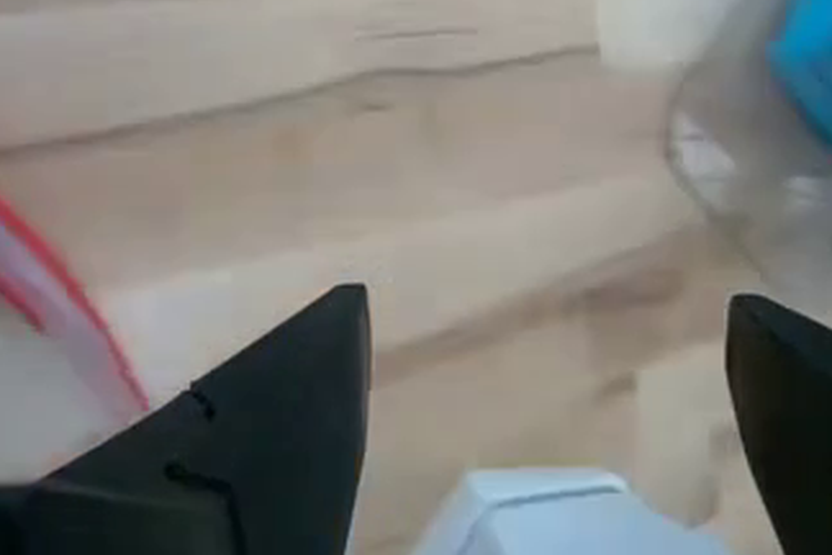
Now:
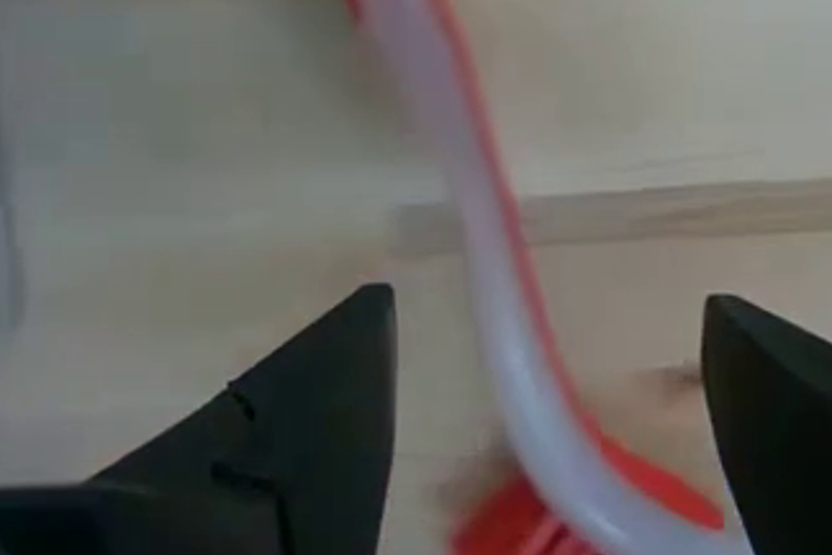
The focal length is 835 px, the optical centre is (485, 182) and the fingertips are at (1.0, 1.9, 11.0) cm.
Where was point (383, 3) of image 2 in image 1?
[54, 319]
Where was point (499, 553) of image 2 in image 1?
out of view
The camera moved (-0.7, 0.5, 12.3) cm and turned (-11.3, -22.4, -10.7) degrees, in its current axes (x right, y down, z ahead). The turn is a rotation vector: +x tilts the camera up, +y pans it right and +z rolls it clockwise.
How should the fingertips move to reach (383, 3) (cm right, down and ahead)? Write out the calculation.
Match in image 1: (54, 319)
Lens distortion: small
Without the rotation = (54, 319) rotated by (11.3, 22.4, 10.7) degrees = (413, 102)
Disparity in y = 102 - 3 = 99 px
Pixels from centre = 102 - 182 = -80 px
Depth = (focal length · move down - pixels from centre · move ahead) / disparity = (835 · 0.5 - (-80) · 12.3) / 99 = (417.5 - (-984)) / 99 = 1401.5 / 99 = 14.2 cm
Right of the camera = (x - centre x) · depth / focal length = (383 - 485) · 14.2 / 835 = -1.7 cm
Down from the camera = (y - centre y) · depth / focal length = (3 - 182) · 14.2 / 835 = -3.0 cm
Offset = (right, down, depth) - fingertips = (-1.7, -3.0, 14.2) - (1.0, 1.9, 11.0) = (-2.7, -4.9, 3.2) cm
Between the fingers? no
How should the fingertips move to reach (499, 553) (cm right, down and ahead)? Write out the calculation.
Match in image 1: out of view, so can't triangulate
Depth by eye ≈ 17.6 cm
Right of the camera = (x - centre x) · depth / focal length = (499 - 485) · 17.6 / 835 = 0.3 cm
Down from the camera = (y - centre y) · depth / focal length = (553 - 182) · 17.6 / 835 = 7.8 cm
Offset = (right, down, depth) - fingertips = (0.3, 7.8, 17.6) - (1.0, 1.9, 11.0) = (-0.7, 5.9, 6.6) cm
Between the fingers? no
